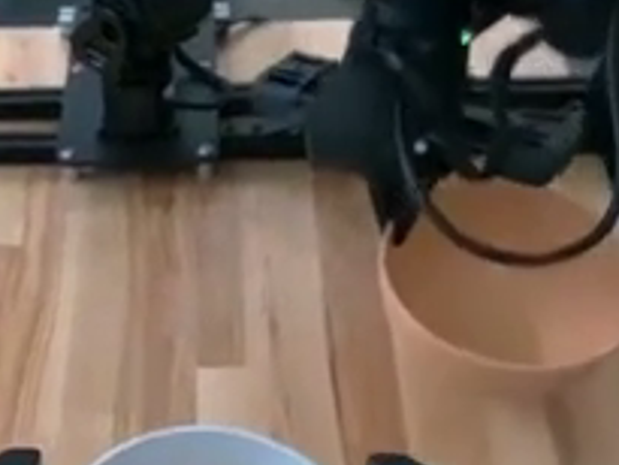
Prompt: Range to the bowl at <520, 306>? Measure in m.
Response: 0.698 meters

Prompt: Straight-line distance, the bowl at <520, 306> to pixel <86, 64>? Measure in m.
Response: 0.363 meters

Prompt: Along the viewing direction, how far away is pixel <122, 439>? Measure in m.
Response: 0.609 meters

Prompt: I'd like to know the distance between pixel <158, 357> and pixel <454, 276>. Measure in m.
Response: 0.207 meters

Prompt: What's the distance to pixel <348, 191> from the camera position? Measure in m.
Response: 0.787 meters

